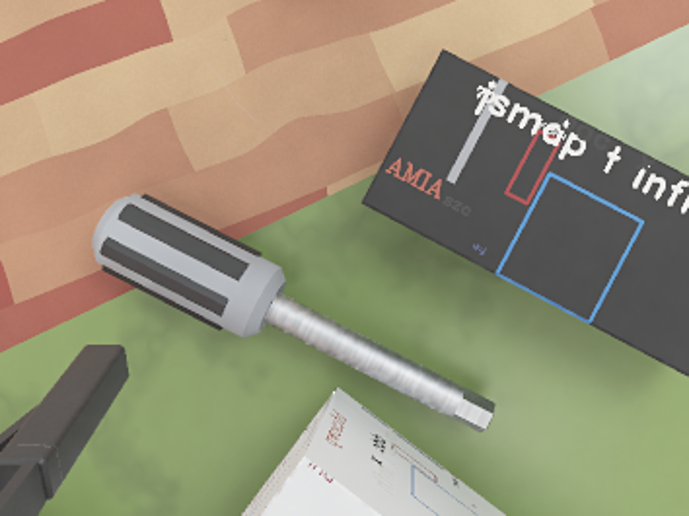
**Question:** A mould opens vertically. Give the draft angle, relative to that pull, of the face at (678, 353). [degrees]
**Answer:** 89 deg

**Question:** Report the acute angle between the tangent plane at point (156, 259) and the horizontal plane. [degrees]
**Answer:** 8 deg

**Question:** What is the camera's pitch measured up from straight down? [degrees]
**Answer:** 6 deg

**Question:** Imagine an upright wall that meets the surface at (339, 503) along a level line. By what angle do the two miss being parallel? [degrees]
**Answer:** 89 deg

